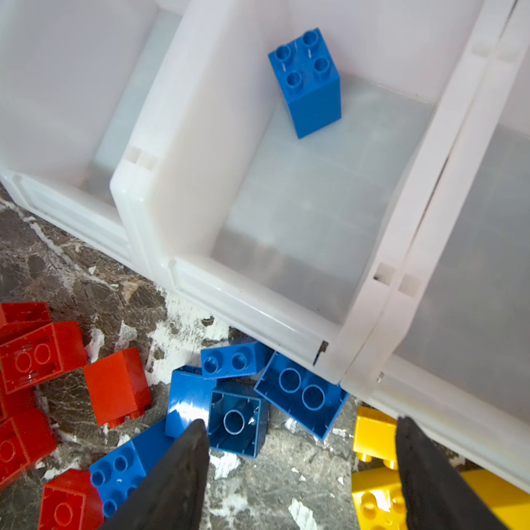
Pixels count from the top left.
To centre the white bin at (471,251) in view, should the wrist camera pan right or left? right
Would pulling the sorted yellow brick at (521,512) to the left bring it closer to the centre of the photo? yes
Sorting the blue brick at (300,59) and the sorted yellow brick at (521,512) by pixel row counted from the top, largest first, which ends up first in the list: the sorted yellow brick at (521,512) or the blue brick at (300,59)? the sorted yellow brick
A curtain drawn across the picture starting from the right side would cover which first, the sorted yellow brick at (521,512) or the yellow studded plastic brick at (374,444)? the sorted yellow brick
